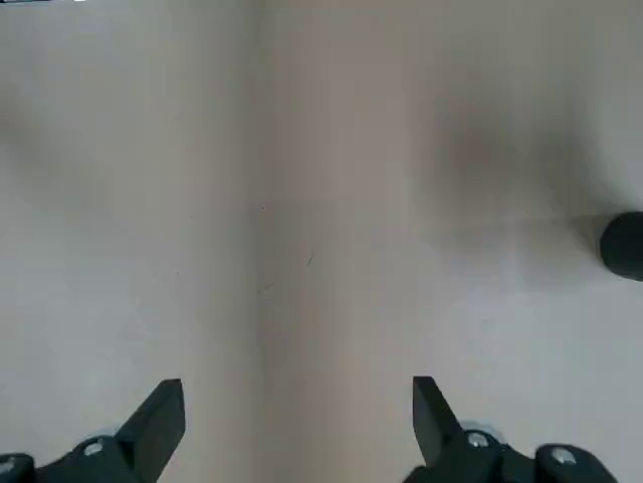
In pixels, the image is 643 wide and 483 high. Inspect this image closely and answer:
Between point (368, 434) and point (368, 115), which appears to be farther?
point (368, 434)

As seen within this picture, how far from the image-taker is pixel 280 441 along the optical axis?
0.573 meters

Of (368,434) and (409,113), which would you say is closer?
(409,113)

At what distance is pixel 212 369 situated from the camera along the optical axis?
566 millimetres

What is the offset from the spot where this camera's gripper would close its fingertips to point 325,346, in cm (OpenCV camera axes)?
(1.2, 9.4, 40.5)

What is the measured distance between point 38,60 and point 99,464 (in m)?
0.638

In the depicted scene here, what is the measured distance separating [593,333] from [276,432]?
0.480 metres

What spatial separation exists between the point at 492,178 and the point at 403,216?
0.134 m

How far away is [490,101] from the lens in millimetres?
530

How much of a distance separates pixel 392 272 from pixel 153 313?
0.349 meters

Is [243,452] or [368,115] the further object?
[243,452]

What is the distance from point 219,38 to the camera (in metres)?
0.529

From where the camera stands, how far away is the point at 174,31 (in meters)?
0.529

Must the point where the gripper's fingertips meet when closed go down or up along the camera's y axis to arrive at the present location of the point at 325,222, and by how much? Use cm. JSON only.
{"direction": "up", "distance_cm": 8.3}

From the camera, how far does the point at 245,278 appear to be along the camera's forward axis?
21.85 inches

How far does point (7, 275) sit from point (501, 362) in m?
0.726

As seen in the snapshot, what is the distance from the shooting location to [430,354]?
1.833ft

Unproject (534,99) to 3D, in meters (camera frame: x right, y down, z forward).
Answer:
(0.290, -0.197, 0.528)

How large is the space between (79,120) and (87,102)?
28 millimetres

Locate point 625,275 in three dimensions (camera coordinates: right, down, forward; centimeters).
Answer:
(41.1, 4.3, 52.3)

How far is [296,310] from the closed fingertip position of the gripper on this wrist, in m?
0.405

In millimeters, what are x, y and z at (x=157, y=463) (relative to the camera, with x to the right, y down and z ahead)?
(-51, 68, 119)

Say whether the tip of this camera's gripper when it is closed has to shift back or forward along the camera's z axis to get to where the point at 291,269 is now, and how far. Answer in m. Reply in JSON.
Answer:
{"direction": "forward", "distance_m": 0.397}

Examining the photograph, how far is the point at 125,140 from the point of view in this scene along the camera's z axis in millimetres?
542

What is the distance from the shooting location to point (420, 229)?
0.545 m
